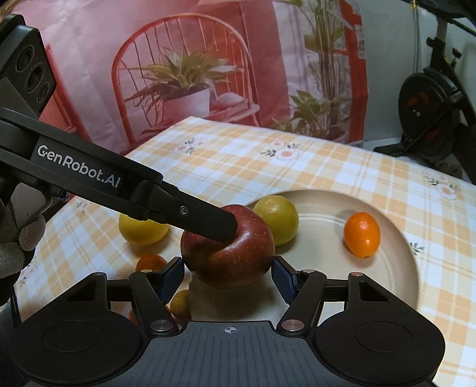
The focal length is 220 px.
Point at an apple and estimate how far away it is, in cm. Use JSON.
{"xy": [237, 263], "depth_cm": 12.2}
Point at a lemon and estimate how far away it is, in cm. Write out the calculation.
Position in the image: (280, 214)
Edges: (266, 197), (292, 238)
Size in pixels = √((292 − 266)² + (238 − 197)²) = 49 px
Physical size ≈ 4.5 cm
Distance from the camera = focal length × physical size / size in pixels = 220 × 4.5 / 49 = 20.2 cm
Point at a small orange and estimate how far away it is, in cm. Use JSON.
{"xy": [361, 229], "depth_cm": 16.7}
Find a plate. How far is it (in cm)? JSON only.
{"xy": [316, 247], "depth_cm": 19.8}
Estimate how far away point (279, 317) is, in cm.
16.1
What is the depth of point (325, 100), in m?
0.69
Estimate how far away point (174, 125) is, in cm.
56.7
